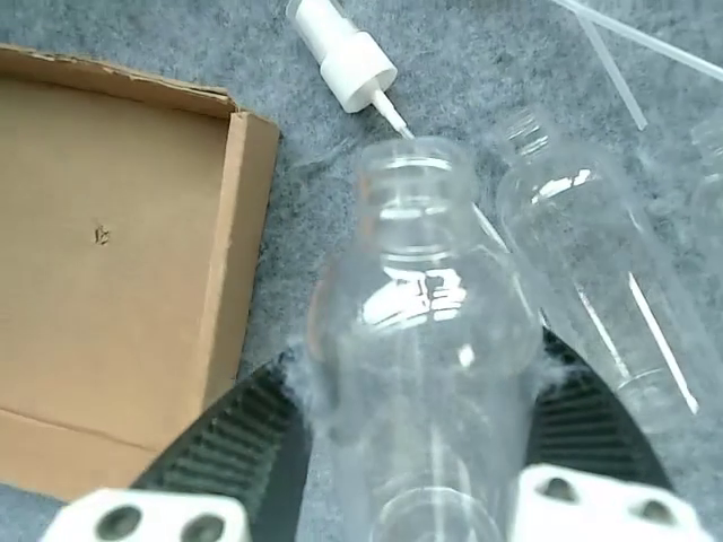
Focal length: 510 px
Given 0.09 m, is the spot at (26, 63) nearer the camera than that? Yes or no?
no
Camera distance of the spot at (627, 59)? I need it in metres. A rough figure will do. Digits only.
0.18
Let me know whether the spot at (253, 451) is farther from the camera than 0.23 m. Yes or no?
no
